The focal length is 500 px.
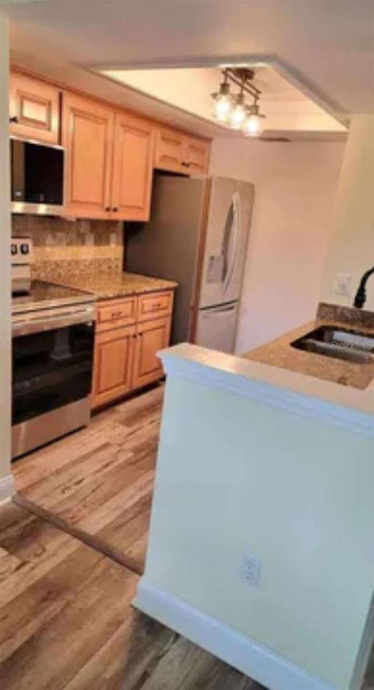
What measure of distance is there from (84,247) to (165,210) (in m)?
0.72

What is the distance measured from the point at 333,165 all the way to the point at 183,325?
5.93 ft

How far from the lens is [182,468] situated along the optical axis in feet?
5.65

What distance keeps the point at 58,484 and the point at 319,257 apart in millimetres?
2854

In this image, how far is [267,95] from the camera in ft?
11.4

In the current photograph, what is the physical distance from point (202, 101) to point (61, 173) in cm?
126

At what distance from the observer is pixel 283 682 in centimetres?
160

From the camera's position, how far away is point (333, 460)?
1.41 meters

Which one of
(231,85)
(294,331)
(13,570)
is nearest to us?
(13,570)

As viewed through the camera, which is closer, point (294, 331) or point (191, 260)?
point (294, 331)

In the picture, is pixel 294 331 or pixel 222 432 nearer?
pixel 222 432

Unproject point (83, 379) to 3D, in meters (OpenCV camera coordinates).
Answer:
(-0.66, 0.22, 3.18)

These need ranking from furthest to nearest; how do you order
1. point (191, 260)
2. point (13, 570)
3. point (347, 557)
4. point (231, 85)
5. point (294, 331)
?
1. point (191, 260)
2. point (231, 85)
3. point (294, 331)
4. point (13, 570)
5. point (347, 557)

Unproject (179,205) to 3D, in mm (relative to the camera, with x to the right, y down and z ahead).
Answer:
(-62, -1101, 3898)

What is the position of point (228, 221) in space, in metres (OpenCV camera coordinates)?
(0.35, -1.03, 4.12)

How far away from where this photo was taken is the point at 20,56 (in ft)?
7.91

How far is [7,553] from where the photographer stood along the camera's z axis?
2133mm

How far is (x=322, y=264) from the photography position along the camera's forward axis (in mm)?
4258

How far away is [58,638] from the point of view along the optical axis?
175cm

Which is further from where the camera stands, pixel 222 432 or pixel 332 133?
pixel 332 133

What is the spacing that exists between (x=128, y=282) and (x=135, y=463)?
4.70 feet

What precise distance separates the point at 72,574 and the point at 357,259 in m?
2.30

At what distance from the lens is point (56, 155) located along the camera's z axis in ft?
9.29
